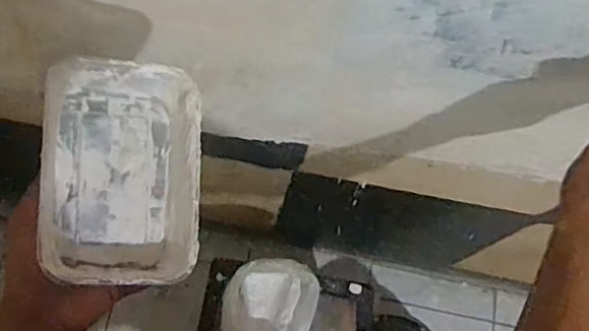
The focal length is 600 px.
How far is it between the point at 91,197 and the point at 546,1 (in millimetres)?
406

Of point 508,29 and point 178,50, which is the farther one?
point 178,50

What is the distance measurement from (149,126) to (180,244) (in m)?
0.105

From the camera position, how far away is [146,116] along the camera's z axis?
0.493 metres

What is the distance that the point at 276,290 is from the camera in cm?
102.1

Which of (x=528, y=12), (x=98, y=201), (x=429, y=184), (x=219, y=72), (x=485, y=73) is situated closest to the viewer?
(x=98, y=201)

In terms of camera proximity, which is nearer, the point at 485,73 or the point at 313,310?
the point at 485,73

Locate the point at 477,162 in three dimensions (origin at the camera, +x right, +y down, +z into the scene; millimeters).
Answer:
(243, -2, 850)

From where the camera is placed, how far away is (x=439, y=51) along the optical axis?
2.014ft

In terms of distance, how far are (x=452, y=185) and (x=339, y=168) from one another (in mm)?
163

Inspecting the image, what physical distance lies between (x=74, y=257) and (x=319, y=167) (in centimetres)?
53.4

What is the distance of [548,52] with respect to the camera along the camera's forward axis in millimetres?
591

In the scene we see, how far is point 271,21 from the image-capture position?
23.83 inches

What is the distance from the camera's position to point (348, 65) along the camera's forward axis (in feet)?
2.157

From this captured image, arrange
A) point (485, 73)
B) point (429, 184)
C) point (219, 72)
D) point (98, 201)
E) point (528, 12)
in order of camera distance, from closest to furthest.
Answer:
1. point (98, 201)
2. point (528, 12)
3. point (485, 73)
4. point (219, 72)
5. point (429, 184)

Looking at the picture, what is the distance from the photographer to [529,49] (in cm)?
59.2

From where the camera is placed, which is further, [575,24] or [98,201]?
[575,24]

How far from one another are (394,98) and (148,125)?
1.069 feet

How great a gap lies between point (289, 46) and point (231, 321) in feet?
1.698

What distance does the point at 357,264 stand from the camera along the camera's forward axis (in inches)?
56.31

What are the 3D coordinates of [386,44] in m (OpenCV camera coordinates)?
(0.088, -0.119, 0.614)

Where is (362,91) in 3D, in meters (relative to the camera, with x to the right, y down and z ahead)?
(0.076, -0.084, 0.711)

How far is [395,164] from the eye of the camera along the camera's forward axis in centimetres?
90.2
